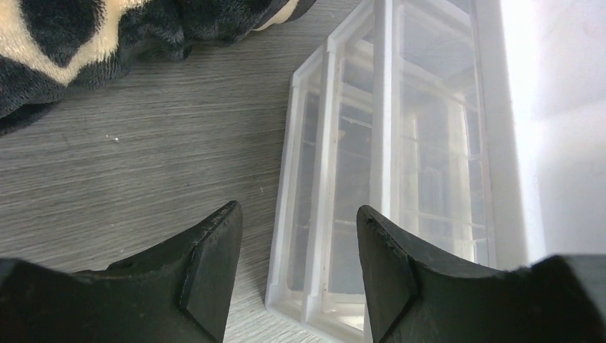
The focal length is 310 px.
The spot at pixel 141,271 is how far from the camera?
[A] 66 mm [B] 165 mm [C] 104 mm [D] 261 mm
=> A
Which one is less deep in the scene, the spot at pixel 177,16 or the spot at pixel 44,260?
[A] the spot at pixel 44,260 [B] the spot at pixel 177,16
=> B
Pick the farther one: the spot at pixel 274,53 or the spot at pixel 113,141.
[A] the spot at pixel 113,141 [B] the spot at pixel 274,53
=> B
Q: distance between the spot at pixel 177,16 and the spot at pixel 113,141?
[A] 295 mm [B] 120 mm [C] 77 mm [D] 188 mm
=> B
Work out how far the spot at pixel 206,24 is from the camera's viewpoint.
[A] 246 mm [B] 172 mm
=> B
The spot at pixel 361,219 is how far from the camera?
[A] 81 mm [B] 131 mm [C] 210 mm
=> B
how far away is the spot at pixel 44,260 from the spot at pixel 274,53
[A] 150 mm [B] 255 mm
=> B
